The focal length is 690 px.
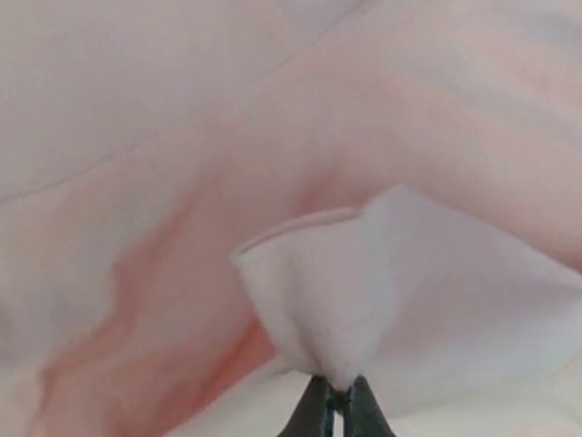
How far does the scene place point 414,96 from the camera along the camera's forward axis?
321 millimetres

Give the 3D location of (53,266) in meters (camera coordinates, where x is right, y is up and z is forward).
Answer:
(-0.098, -0.020, 0.293)

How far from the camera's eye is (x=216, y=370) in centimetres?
30.3

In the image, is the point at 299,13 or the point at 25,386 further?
the point at 299,13

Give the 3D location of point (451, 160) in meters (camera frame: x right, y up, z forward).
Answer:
(0.076, 0.027, 0.324)

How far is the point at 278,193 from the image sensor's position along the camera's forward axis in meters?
0.310

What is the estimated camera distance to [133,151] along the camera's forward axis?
11.78 inches

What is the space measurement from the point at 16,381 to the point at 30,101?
114 millimetres

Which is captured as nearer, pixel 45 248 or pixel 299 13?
pixel 45 248

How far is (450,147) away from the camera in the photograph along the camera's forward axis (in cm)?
32.4

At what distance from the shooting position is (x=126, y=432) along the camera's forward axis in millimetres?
299

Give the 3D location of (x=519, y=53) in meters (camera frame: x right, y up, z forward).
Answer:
(0.109, 0.078, 0.331)

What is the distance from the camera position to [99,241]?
0.971ft

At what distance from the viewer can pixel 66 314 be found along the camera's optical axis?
11.54 inches

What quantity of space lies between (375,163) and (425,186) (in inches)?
1.03

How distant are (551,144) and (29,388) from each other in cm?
26.3

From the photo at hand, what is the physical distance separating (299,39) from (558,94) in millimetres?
128

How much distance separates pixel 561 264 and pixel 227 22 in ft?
0.629

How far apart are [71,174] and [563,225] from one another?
0.750ft

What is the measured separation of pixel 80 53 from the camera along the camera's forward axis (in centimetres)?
29.6

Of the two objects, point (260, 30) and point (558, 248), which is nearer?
point (260, 30)
